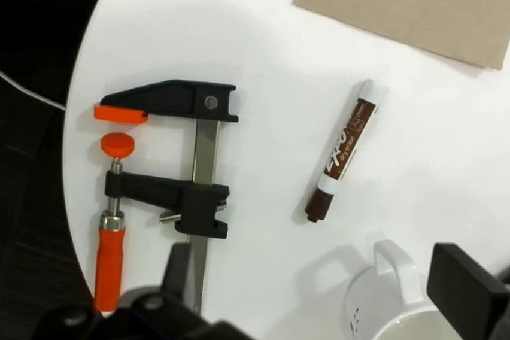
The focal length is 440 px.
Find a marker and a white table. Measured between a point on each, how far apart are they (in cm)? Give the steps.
Marker: pixel (344, 150), depth ≈ 33.8 cm
White table: pixel (176, 39), depth ≈ 32.4 cm
Difference across the image ≈ 15.1 cm
Depth difference = 33.8 - 32.4 = 1.4 cm
Total distance = sqrt(difference across the image^2 + depth difference^2) = sqrt(15.1^2 + 1.4^2) = 15.2 cm
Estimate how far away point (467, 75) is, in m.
0.340
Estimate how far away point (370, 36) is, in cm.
32.8
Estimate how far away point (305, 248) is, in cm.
38.5
